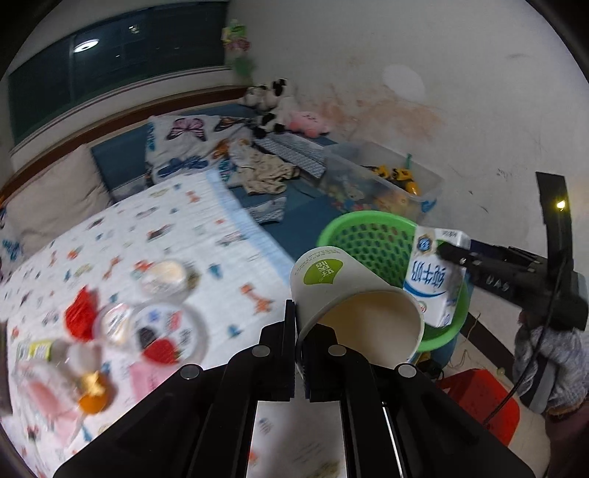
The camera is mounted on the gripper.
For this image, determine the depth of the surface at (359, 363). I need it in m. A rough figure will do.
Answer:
0.07
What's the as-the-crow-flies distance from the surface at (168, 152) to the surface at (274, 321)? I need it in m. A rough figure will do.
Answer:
1.05
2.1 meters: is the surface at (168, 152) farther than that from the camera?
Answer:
no
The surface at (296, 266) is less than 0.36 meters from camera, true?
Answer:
yes
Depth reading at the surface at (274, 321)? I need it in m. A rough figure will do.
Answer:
0.26
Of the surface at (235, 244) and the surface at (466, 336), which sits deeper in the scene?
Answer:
surface at (466, 336)
